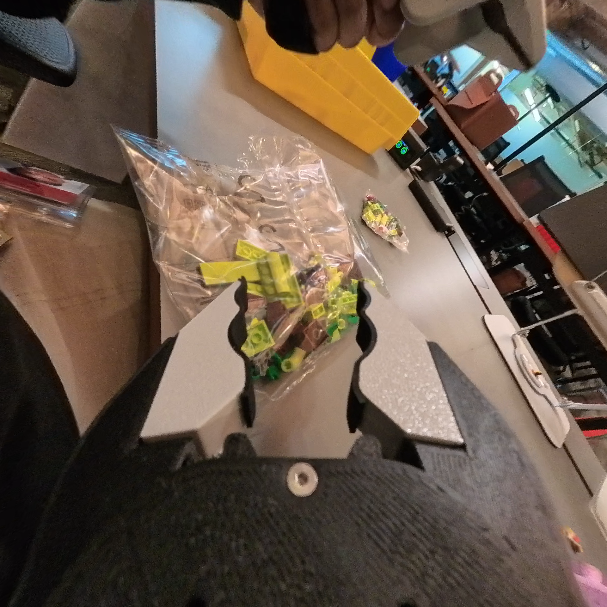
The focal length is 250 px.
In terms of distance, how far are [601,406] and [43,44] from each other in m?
0.684

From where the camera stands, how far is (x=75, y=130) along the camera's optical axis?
19.81 inches

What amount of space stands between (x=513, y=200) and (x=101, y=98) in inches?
80.68

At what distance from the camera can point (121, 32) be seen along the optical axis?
0.908 feet

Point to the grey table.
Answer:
[203,82]

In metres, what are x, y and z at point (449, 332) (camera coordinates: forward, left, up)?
(0.354, -0.203, -0.040)

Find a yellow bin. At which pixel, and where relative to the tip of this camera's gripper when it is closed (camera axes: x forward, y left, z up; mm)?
(328, 92), offset (223, -37, 298)

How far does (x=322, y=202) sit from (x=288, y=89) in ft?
0.827

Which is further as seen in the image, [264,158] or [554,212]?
[554,212]

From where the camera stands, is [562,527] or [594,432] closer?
[562,527]

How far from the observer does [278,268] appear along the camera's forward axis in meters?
0.171

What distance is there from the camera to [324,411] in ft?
0.572

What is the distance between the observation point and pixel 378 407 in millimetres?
68

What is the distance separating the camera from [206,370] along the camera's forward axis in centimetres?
7.8

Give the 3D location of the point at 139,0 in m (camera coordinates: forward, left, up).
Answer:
(0.281, 0.180, 0.334)

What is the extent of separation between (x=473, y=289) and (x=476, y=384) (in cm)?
25.7

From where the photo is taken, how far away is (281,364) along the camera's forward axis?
15.8cm

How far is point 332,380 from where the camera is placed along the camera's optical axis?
0.190 m

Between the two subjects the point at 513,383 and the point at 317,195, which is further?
the point at 513,383
